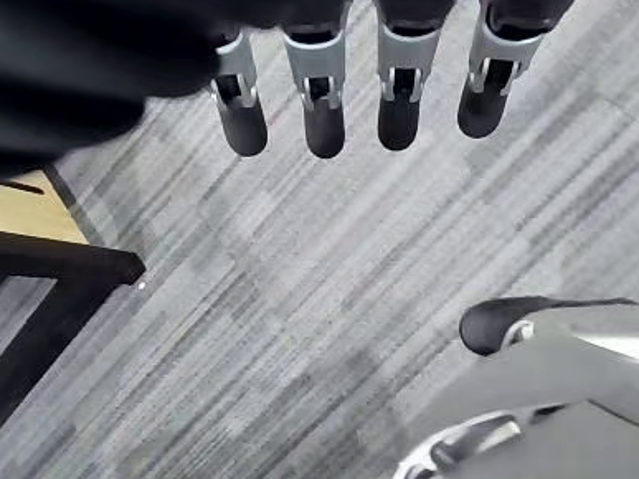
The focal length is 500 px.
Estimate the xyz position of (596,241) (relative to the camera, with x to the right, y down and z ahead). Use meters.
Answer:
(0.322, 0.002, 0.584)

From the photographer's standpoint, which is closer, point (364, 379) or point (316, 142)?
point (316, 142)

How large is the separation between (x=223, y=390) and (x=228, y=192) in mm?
281

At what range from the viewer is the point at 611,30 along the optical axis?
0.585 m

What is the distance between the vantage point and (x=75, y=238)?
0.764 meters

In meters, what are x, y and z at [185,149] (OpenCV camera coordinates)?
(-0.204, -0.138, 0.753)

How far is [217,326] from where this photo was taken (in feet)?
2.328

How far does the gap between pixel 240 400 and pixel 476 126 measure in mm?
598

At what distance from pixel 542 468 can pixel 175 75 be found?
0.112 meters

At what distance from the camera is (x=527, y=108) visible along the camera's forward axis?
0.607 m

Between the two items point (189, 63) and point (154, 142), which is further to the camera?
point (154, 142)

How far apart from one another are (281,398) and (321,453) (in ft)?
0.276

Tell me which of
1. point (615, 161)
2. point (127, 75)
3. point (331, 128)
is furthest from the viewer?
point (615, 161)

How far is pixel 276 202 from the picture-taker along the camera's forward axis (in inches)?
27.51

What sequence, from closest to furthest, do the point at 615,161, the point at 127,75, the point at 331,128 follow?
the point at 127,75 < the point at 331,128 < the point at 615,161

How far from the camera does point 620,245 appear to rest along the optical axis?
576 millimetres

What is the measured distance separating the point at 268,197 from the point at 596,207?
0.413 metres

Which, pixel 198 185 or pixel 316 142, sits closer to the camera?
pixel 316 142

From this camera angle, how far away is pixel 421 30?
126 millimetres

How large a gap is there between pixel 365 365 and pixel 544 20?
578mm

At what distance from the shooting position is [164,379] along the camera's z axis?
2.399 feet

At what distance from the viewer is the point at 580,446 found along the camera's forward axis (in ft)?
0.372

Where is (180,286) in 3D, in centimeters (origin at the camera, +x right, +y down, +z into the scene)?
(-20.6, 6.9, 73.7)
